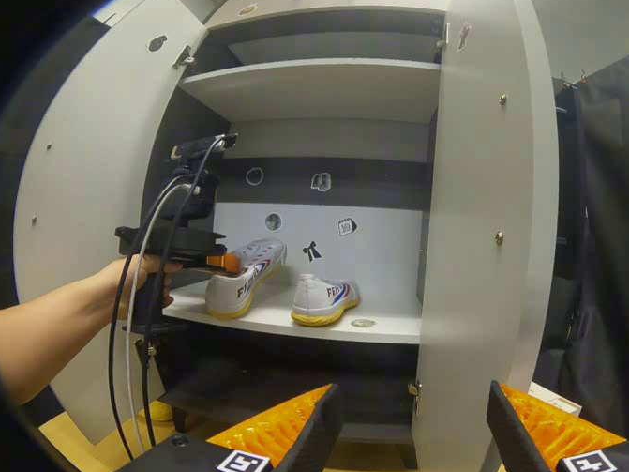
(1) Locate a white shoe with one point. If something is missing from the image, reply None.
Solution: 245,277
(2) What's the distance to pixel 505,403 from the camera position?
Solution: roughly 8.9 centimeters
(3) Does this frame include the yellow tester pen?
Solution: no
